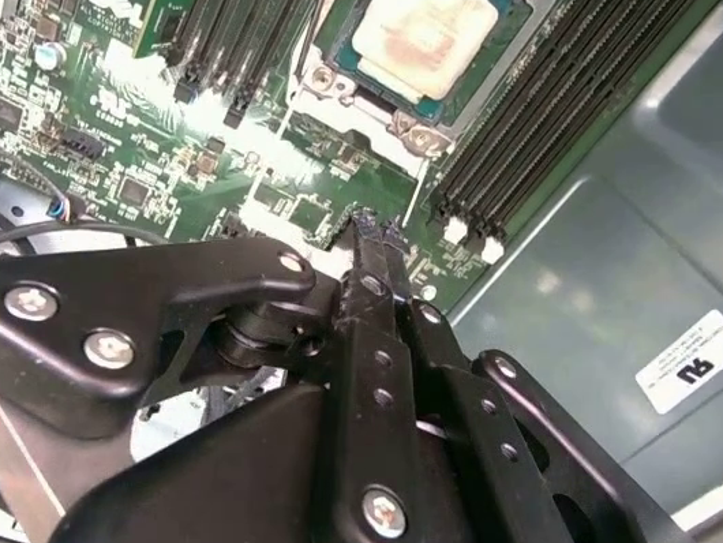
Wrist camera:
Q: Camera distance of the point at [63, 324]?
A: approximately 2.6 inches
Q: Camera distance of the point at [134, 334]?
A: approximately 2.8 inches
Q: Camera distance of the point at [274, 236]?
A: approximately 10.0 inches
Q: Camera distance of the point at [287, 343]?
A: approximately 4.3 inches
Q: Camera distance of the point at [529, 212]?
A: approximately 9.9 inches
Q: Camera distance of the point at [379, 137]?
A: approximately 8.7 inches
Q: What's the range from the camera to the point at [610, 25]?
A: approximately 8.2 inches
Q: Estimate the true distance between the point at [274, 236] and the point at [63, 324].
A: approximately 7.4 inches
